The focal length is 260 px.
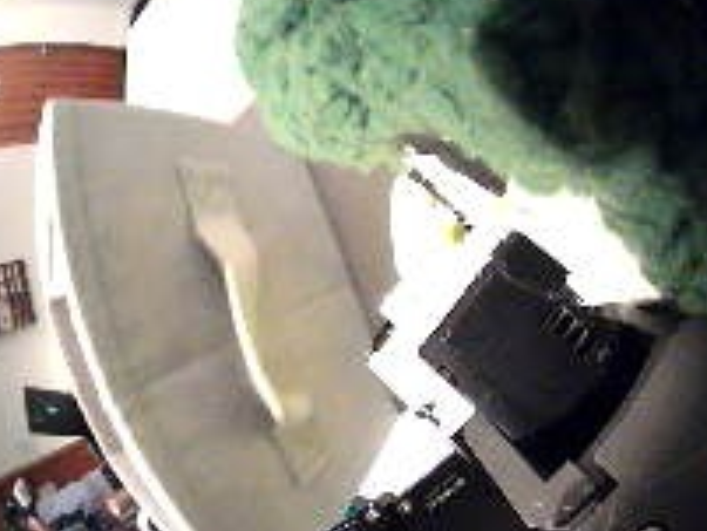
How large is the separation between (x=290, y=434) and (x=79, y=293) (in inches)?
3.87

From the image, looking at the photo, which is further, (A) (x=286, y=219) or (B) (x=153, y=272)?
(A) (x=286, y=219)

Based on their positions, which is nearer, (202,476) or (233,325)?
(202,476)

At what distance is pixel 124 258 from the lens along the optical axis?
0.066 meters

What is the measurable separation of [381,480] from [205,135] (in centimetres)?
30.0

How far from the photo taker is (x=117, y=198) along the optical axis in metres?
0.068

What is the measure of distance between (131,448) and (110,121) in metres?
0.119

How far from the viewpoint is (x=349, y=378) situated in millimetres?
150

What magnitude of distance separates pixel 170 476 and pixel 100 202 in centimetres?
9.3

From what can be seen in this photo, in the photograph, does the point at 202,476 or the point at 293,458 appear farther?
the point at 293,458

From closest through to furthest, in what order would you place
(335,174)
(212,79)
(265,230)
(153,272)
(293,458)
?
(153,272), (293,458), (265,230), (335,174), (212,79)

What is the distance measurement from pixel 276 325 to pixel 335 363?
0.155 ft

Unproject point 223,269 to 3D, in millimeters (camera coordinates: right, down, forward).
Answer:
(-53, 0, 101)

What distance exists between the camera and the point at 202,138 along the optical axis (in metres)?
0.112

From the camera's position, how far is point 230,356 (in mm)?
90

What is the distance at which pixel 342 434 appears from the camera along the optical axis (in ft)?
0.418

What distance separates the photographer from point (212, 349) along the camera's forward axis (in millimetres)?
84

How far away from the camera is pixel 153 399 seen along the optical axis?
59 millimetres

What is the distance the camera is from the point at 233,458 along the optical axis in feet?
0.241

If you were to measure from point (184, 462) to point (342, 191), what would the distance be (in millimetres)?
179

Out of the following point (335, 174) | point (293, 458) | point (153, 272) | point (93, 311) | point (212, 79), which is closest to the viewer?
point (93, 311)

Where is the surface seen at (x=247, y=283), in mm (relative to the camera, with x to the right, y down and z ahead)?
(-37, 6, 90)

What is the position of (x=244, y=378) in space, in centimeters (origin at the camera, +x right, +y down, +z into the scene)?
(-4.2, 4.4, 9.2)
